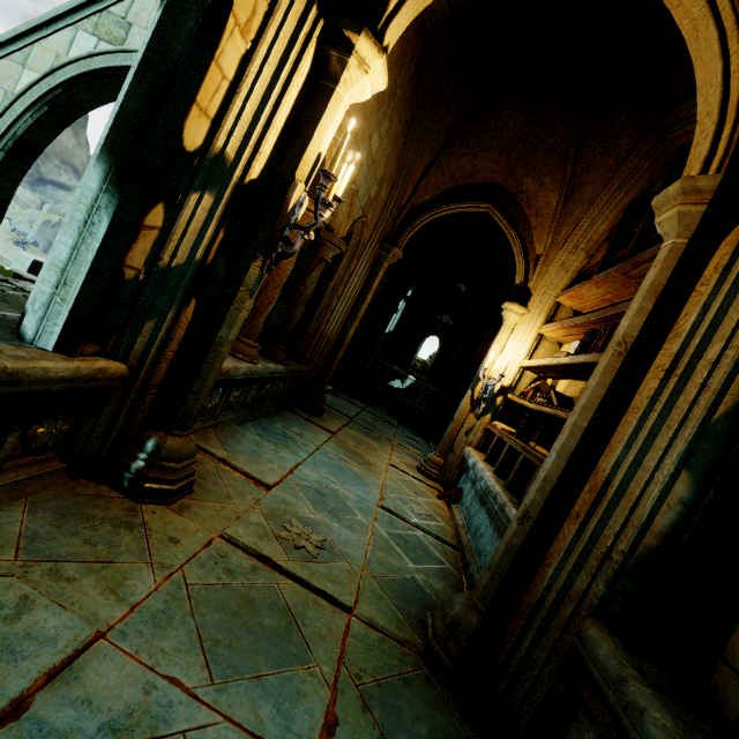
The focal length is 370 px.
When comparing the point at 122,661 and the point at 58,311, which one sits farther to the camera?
the point at 58,311

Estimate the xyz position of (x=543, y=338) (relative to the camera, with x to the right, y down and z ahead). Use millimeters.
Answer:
(2715, -478, 5773)

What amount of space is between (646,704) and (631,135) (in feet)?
18.9

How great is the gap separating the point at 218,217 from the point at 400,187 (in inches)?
176

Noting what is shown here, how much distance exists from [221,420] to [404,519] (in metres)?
2.29

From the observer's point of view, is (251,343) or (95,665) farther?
(251,343)

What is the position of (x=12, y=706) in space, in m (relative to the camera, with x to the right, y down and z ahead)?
(-1.14, 1.07, 1.17)

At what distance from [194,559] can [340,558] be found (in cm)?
106

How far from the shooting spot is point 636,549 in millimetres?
1848

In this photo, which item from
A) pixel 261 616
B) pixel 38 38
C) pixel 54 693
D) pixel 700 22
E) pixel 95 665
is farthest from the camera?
pixel 38 38

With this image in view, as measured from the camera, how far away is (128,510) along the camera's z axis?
2.25 metres

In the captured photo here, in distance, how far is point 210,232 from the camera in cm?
223

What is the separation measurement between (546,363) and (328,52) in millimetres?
3910

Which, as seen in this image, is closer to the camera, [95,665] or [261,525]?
[95,665]

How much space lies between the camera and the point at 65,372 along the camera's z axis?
1.83 meters

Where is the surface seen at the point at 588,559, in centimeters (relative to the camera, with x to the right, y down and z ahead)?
(117, 102, 198)

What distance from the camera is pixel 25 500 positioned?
6.44 feet

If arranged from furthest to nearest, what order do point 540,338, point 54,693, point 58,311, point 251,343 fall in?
point 540,338 → point 251,343 → point 58,311 → point 54,693

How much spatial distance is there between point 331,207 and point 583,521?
99.4 inches

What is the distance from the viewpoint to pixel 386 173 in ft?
17.6

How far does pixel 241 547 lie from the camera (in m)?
2.40

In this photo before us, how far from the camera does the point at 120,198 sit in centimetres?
184

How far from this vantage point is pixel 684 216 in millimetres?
2127
